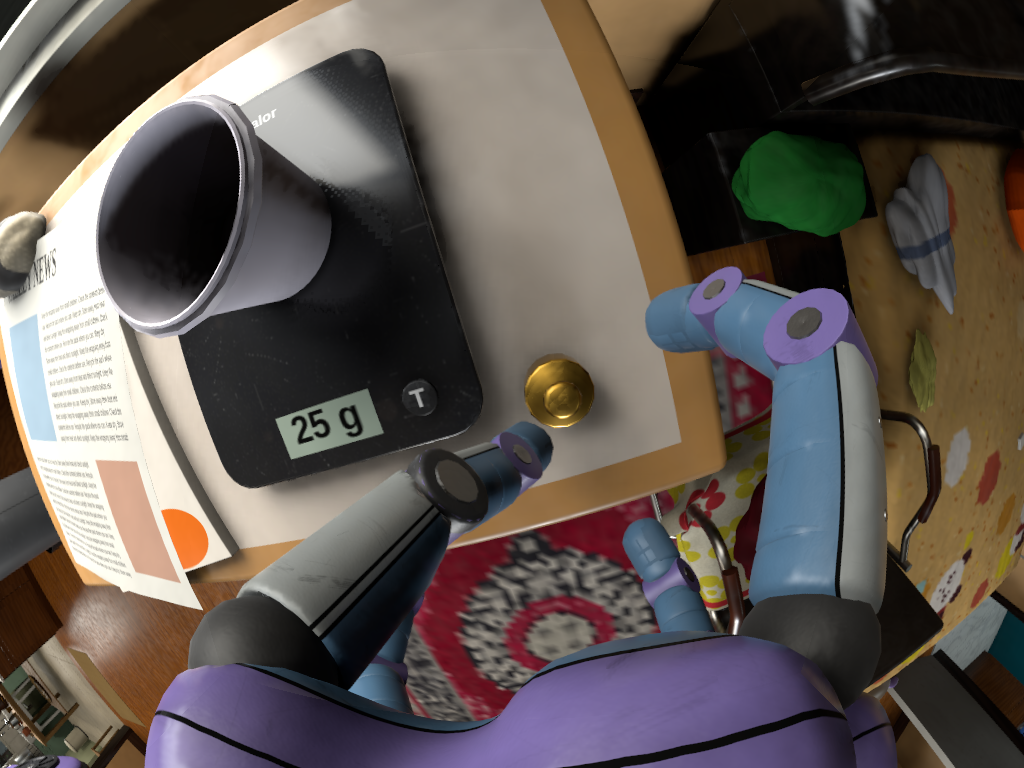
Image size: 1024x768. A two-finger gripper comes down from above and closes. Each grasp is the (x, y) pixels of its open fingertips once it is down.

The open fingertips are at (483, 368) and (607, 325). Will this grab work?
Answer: No

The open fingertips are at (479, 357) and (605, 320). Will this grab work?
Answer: No

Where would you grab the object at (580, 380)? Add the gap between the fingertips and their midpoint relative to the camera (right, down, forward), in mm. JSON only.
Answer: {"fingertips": [[506, 408], [605, 363]], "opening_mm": 55, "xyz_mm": [22, 1, 215]}

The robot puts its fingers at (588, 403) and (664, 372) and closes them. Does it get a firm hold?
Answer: No

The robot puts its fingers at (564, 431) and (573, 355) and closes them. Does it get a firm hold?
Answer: Yes

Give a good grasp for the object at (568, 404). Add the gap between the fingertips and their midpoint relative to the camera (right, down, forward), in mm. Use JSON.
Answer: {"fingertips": [[519, 408], [599, 378]], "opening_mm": 40, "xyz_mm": [22, 5, 198]}

